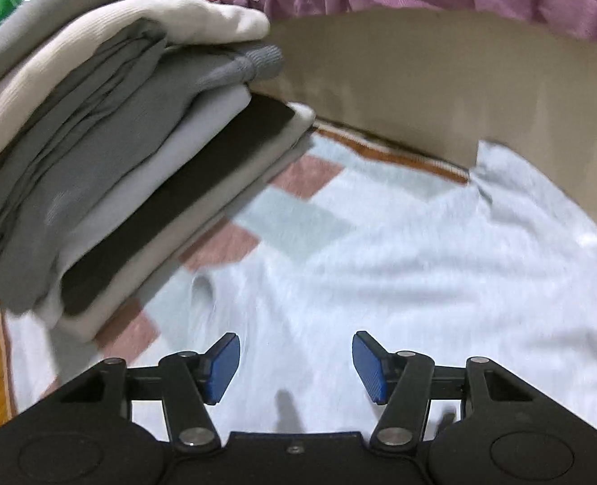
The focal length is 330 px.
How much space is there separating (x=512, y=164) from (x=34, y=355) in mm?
593

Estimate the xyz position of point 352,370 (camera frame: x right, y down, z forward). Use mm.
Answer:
(38, 89, 221)

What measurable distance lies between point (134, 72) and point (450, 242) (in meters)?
0.300

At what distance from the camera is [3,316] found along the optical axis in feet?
1.306

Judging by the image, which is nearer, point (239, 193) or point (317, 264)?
point (317, 264)

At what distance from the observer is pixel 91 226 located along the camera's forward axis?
250 millimetres

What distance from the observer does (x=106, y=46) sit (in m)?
0.193

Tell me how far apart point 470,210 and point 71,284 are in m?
0.377

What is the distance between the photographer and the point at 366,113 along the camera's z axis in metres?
0.393

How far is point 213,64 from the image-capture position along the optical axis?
277mm

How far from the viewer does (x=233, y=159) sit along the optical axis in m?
0.342

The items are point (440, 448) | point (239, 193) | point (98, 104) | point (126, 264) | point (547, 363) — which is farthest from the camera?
point (239, 193)

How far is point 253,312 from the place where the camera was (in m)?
0.277

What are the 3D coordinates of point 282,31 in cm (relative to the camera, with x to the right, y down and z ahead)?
(-1.9, -28.0, 38.1)

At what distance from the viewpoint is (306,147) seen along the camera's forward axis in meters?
0.420

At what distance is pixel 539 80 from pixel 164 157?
1.096ft

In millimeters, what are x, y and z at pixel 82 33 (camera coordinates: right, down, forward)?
(-159, -161, 176)

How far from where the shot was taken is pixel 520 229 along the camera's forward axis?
0.257m

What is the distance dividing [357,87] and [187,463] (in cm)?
40.9

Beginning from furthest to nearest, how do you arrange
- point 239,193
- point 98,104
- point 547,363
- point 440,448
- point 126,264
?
point 239,193 → point 126,264 → point 98,104 → point 547,363 → point 440,448

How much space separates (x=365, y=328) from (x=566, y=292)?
0.580 ft

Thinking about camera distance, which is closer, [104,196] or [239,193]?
[104,196]
